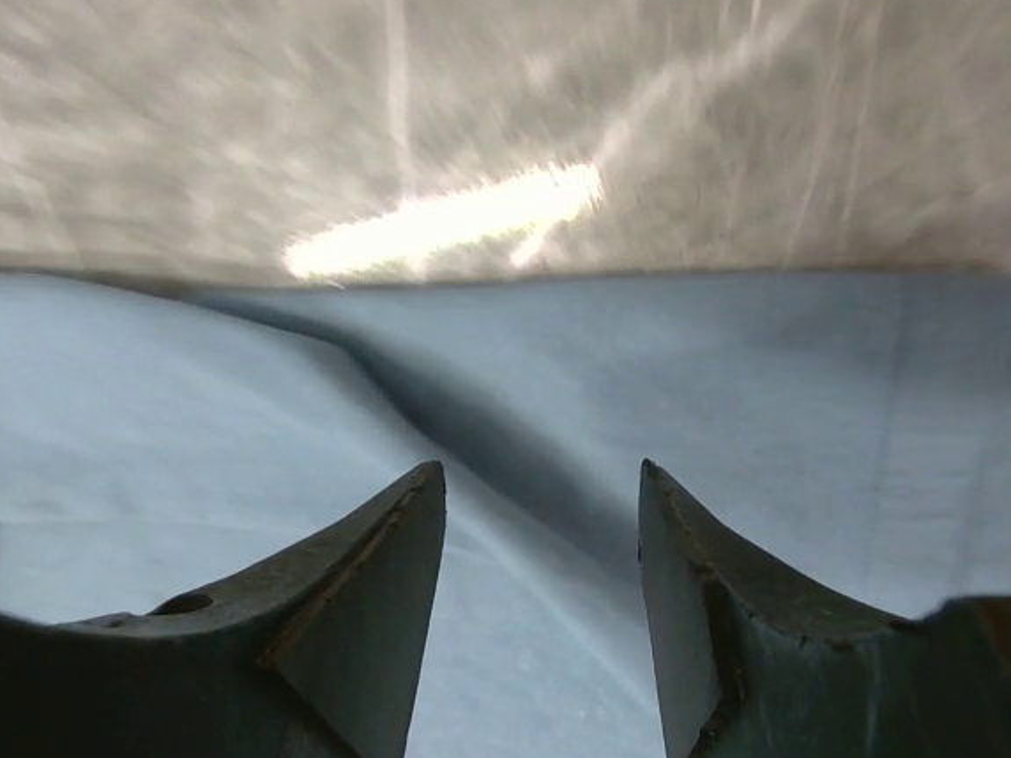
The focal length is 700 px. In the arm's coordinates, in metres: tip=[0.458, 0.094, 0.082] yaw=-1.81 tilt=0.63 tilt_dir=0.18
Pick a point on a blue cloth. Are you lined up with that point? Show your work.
Blue cloth: at (744, 398)
Going straight down, the gripper lands at: (609, 394)
Offset right in the image ~ 0.040 m
Offset up in the image ~ 0.002 m
Image right, in the arm's axes = (cos(yaw), sin(yaw)) = (cos(-1.81), sin(-1.81)) = (-0.237, -0.972)
Image up, in the arm's axes = (-sin(yaw), cos(yaw)) = (0.972, -0.237)
Move = offset right * image right + offset up * image up = 0.040 * (-0.237, -0.972) + 0.002 * (0.972, -0.237) = (-0.008, -0.039) m
New position = tip + move = (0.458, 0.094) + (-0.008, -0.039) = (0.450, 0.055) m
Distance to move = sqrt((-0.008)**2 + (-0.039)**2) = 0.040 m
Lined up (within 0.02 m)? 0.040 >= 0.02, so no
